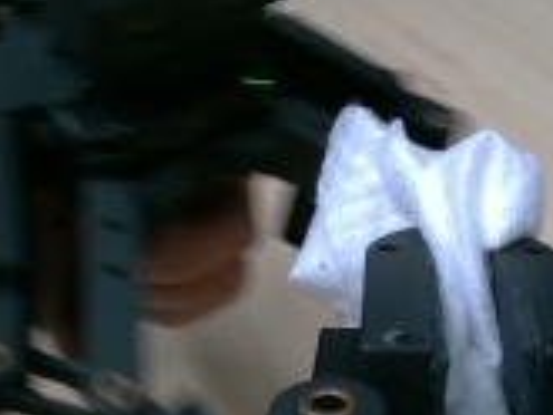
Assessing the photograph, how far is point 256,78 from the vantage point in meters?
0.177

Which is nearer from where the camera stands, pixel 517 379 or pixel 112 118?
pixel 517 379

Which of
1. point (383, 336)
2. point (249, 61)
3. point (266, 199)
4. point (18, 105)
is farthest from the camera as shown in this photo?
point (266, 199)

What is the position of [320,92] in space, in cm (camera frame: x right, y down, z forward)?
(1.1, -2.9, 18.3)

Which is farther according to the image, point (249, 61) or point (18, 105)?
point (249, 61)

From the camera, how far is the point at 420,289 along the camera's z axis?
8.3 centimetres

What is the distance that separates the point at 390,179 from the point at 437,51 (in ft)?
1.117

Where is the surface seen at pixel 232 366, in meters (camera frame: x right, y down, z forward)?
(-0.016, 0.061, 0.284)

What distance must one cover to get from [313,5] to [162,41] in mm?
394

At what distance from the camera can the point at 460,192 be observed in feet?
0.368

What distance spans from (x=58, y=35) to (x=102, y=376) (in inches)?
2.84

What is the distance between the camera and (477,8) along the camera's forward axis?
1.583 ft

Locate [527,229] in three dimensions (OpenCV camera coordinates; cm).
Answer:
(3.7, 0.3, 10.4)

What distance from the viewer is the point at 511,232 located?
10.1 cm

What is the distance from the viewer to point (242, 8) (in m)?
0.170

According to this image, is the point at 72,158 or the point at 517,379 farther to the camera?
the point at 72,158

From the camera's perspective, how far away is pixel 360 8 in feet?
1.702

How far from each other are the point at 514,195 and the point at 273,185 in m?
0.267

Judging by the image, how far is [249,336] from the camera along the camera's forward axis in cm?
29.5

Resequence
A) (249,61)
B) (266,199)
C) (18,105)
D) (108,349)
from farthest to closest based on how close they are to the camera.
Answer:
(266,199), (249,61), (18,105), (108,349)

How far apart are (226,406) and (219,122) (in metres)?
0.137

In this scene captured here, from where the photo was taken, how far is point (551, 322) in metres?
0.075

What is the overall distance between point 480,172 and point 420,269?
0.036 m
